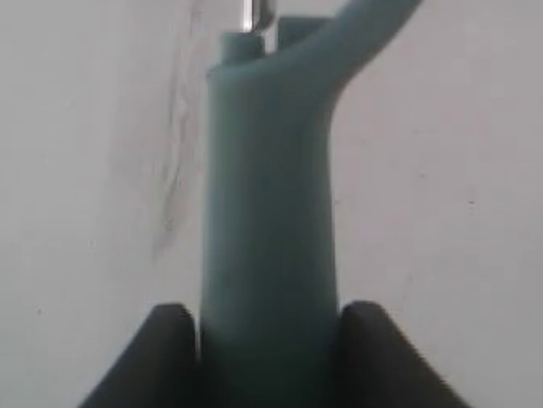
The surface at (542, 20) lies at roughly 7.9 inches from the camera.
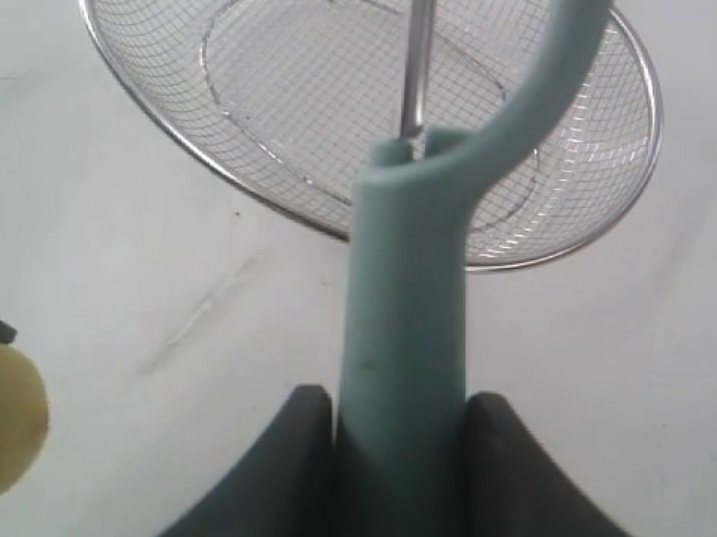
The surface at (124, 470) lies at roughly 13.6 inches from the camera.
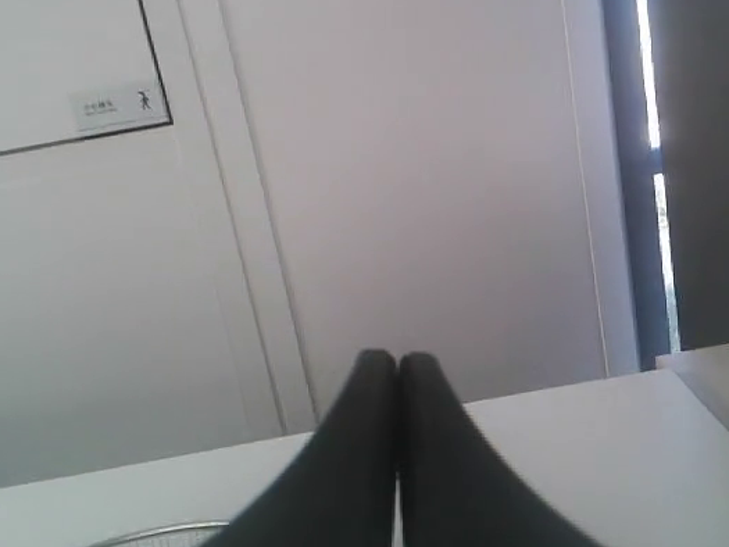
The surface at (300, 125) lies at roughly 43.2 inches from the camera.
